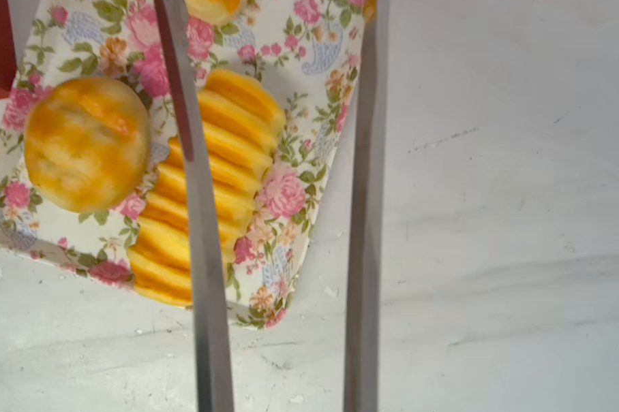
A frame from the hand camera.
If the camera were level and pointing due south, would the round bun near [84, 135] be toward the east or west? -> east
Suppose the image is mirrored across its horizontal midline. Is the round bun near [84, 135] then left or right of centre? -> left
